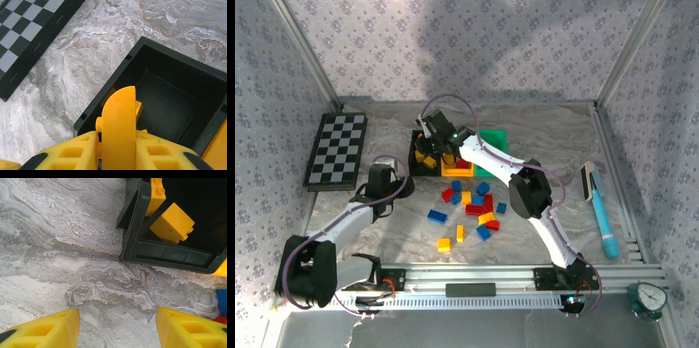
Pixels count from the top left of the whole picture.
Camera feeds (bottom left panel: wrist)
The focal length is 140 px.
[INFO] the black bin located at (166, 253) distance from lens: 5.8 in
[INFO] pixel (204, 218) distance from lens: 7.1 in
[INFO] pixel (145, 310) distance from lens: 6.5 in
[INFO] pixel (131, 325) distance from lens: 6.2 in
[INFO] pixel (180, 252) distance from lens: 5.9 in
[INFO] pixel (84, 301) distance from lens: 5.9 in
